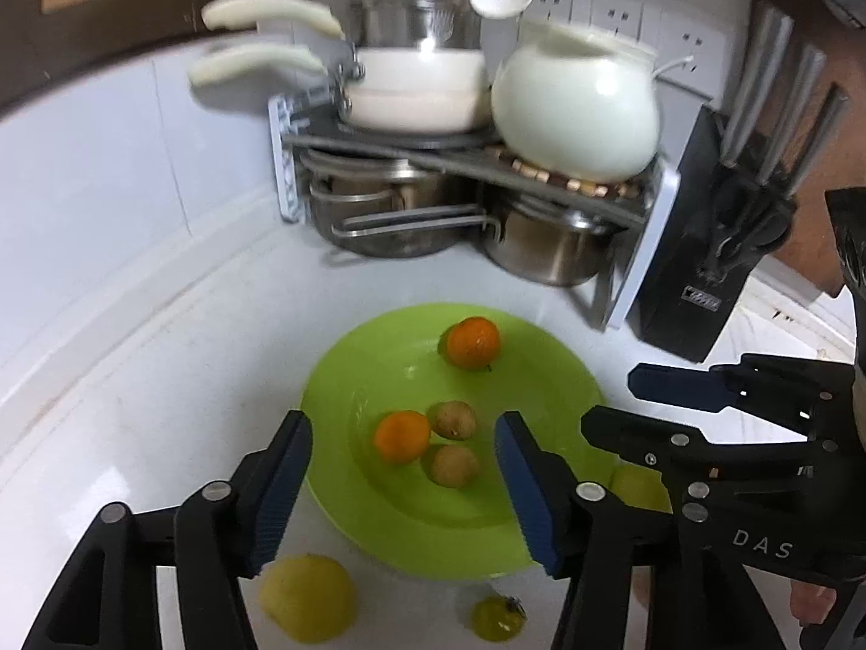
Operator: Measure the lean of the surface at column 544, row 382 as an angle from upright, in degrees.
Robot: 68°.
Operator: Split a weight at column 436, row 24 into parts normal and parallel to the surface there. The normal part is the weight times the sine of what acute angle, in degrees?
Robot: 8°.
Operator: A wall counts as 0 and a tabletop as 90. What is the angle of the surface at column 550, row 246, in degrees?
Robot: 4°.
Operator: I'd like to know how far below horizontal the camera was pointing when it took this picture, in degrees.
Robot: 43°.
